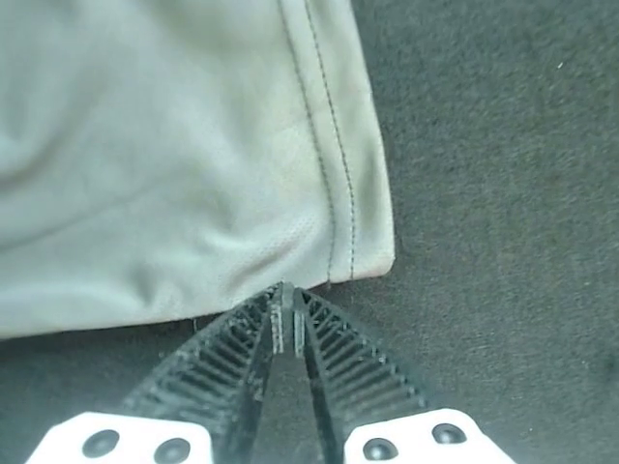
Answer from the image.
As the crow flies, the spot at x=510, y=193 to the grey shirt @ x=164, y=145 is 12 cm.
Measured in 3D, the distance from the spot at x=265, y=42 to the spot at x=389, y=167 is 6 cm.
The actual distance between the spot at x=374, y=426 and the spot at x=271, y=122 is close to 10 cm.
Straight-line distance, the spot at x=513, y=281 to the spot at x=467, y=134: 6 cm.
